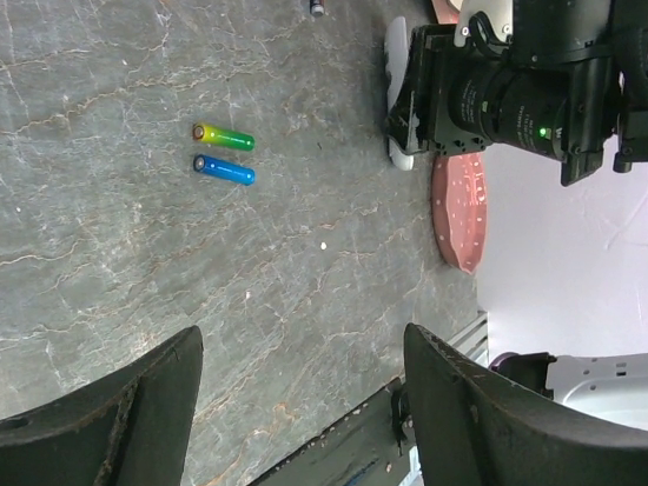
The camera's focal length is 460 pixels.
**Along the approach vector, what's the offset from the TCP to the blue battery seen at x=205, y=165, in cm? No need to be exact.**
approx. 13 centimetres

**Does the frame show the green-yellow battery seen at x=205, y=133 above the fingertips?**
yes

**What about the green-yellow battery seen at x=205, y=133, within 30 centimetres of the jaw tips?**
yes

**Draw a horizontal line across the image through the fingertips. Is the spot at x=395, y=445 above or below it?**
below

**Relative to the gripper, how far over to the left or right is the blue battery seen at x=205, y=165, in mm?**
55 millimetres to the left

